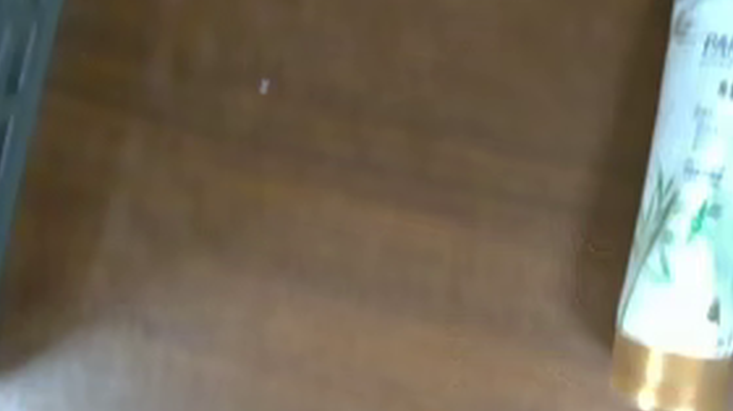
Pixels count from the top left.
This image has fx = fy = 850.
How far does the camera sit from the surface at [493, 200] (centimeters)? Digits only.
37.0
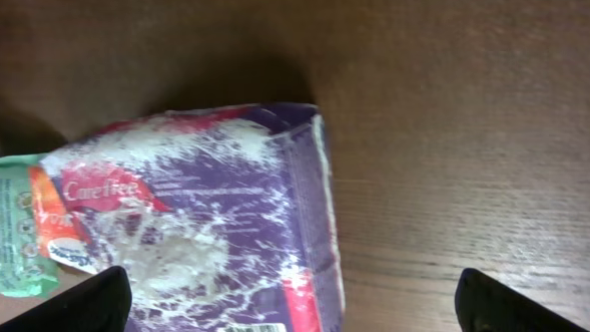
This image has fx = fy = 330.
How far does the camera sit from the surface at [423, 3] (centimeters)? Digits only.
14.2
